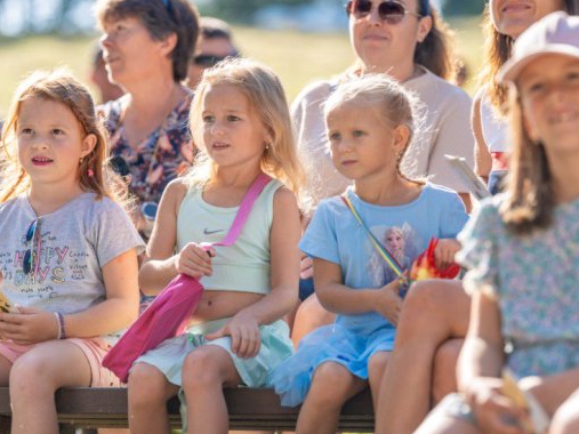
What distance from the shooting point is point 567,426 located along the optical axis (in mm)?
6321

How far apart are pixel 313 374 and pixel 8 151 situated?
2311 mm

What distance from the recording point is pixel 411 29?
12630mm

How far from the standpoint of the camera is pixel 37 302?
10.5 meters

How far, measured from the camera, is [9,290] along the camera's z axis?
35.0 ft

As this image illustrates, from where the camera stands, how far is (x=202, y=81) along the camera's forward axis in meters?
10.9

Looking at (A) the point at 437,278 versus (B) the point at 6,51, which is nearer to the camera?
(A) the point at 437,278

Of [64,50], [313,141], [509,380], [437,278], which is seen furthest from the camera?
[64,50]

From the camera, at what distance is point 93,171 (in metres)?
11.0

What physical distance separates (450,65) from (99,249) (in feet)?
9.72

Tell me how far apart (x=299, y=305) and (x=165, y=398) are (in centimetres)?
175

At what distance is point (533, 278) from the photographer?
24.1 ft

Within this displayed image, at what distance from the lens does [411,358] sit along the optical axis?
27.7 feet

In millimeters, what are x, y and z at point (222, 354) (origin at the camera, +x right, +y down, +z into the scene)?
(-214, 437, 9764)

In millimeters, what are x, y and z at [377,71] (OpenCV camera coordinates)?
(353, -584, 12340)

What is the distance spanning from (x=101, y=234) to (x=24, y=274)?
309mm

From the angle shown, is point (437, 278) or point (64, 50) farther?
point (64, 50)

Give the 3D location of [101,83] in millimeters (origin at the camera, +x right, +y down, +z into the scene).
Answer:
(-1039, -733, 16946)

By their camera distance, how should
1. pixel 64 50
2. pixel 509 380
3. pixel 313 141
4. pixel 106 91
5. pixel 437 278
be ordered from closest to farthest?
pixel 509 380 → pixel 437 278 → pixel 313 141 → pixel 106 91 → pixel 64 50

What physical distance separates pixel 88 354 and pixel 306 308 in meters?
0.99

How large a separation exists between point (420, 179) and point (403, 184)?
0.09m

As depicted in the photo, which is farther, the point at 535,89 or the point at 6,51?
the point at 6,51

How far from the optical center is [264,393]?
31.8ft
